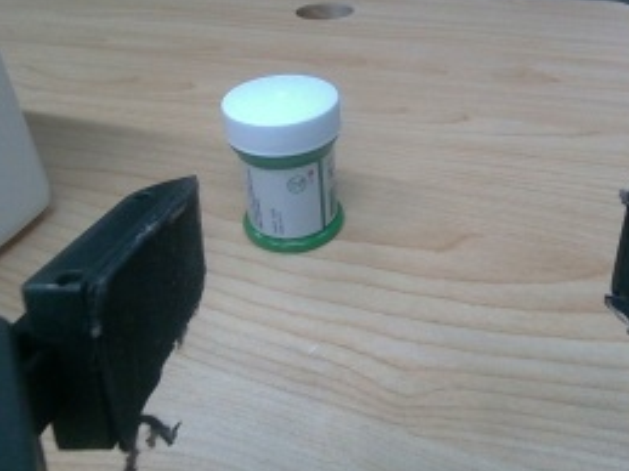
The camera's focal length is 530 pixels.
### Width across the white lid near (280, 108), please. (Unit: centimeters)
~3.8 centimeters

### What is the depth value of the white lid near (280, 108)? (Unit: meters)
~0.176 meters

